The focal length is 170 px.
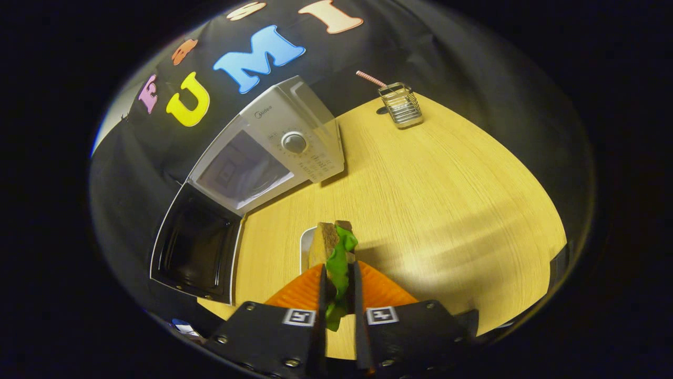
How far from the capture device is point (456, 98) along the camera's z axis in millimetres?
519

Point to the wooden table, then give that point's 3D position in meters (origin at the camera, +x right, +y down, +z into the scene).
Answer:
(431, 200), at (0.140, 0.007, 0.242)

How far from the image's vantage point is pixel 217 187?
42.2 cm

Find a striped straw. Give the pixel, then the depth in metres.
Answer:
(371, 79), 0.340 metres

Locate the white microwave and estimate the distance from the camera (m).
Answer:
(294, 131), 0.271 m

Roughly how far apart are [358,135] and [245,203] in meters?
0.410

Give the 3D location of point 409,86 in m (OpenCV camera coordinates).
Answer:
(0.293, -0.538, 0.548)

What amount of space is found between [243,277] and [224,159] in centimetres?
34.5

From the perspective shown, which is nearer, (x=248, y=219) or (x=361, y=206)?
(x=361, y=206)

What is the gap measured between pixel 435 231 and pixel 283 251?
29.2 cm

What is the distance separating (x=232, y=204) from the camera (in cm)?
47.9

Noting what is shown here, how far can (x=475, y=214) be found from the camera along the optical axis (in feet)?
0.623

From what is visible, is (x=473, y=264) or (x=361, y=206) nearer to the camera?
(x=473, y=264)

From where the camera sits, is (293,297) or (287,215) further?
(287,215)

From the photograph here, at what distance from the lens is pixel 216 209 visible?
1.427 feet

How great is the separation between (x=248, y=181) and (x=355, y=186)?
0.987 feet

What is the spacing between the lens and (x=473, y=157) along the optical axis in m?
0.237

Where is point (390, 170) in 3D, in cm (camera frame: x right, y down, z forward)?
(9.5, -5.6, 32.0)

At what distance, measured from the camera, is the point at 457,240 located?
18.7 cm

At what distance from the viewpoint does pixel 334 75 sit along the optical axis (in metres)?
0.519

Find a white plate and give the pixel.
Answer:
(305, 246)

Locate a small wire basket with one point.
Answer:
(402, 105)
